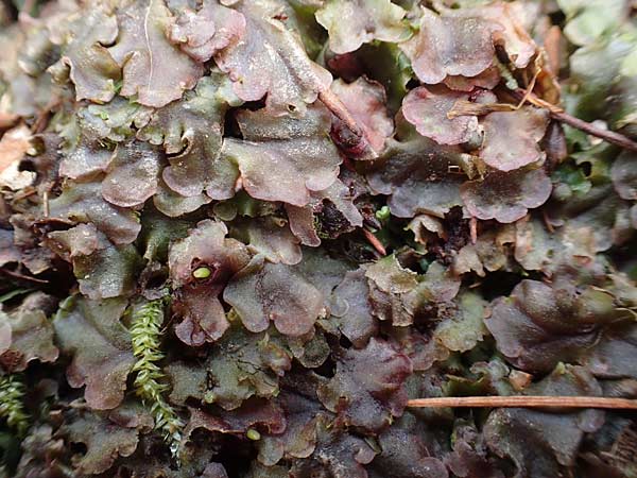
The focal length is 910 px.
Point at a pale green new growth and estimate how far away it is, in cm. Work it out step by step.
Location: (152, 371)
Edge pixels: (140, 305), (173, 455)
Apparent size = √((173 - 140)² + (455 - 305)²) = 154 px
Actual size ≈ 1.7 cm
Depth = focal length · actual size / apparent size = 910 · 1.7 / 154 = 10.0 cm
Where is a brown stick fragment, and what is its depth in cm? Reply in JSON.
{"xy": [347, 127], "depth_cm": 10.7}
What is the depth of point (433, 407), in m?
0.104
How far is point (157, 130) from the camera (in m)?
0.104
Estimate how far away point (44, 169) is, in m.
0.110
